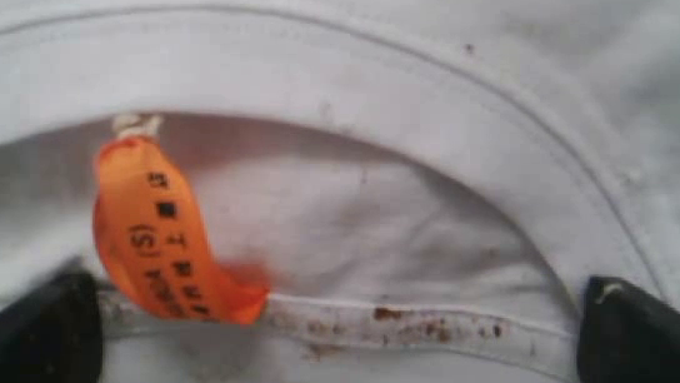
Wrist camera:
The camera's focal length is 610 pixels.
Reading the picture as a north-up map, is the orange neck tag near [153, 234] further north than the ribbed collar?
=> no
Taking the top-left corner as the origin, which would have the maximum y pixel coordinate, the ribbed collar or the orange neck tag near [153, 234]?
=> the orange neck tag
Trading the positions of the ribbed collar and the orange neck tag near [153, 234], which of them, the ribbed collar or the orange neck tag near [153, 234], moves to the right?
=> the orange neck tag
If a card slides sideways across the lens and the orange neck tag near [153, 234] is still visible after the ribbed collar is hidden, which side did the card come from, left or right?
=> right
